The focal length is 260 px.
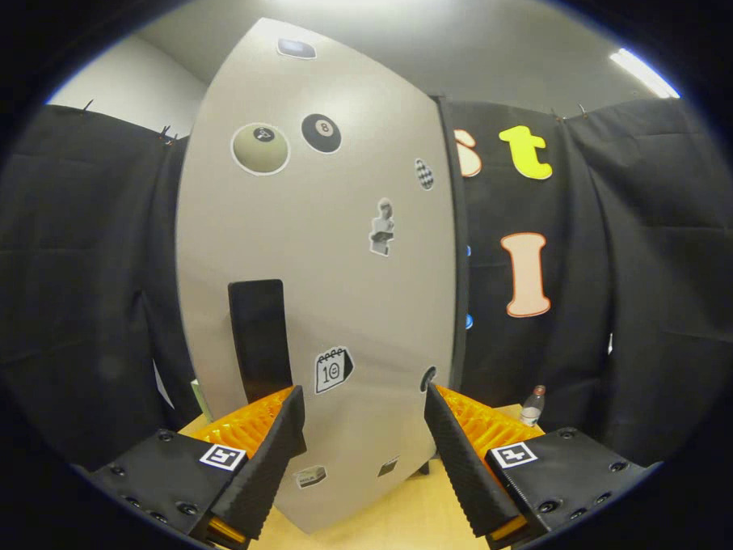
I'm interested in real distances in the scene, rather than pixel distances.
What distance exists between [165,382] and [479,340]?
120.2 centimetres

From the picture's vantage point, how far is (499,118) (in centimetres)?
73.2

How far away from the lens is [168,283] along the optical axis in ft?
2.48

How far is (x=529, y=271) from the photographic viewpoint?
0.73m

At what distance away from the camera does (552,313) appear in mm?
721

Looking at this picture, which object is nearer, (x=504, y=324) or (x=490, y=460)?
(x=490, y=460)

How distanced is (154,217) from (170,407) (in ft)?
2.90

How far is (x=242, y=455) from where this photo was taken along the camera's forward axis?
2.48 inches

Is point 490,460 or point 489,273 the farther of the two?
point 489,273

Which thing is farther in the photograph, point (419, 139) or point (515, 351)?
point (515, 351)

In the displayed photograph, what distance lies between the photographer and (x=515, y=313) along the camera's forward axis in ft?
2.42

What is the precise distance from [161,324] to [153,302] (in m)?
0.10

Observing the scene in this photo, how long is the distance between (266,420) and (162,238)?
99.0 centimetres

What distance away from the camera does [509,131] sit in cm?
73.1

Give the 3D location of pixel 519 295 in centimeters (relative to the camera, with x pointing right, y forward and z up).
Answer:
(48.2, 73.7, -7.0)

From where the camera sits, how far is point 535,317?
0.73 m

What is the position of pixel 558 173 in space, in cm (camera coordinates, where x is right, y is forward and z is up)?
(69.3, 71.0, 43.5)

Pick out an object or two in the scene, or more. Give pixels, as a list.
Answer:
- black cloth wall (654, 292)
- small clear bottle (532, 404)
- shoe cabinet door (322, 259)
- light wooden tabletop (403, 525)
- dark upright handle (258, 340)
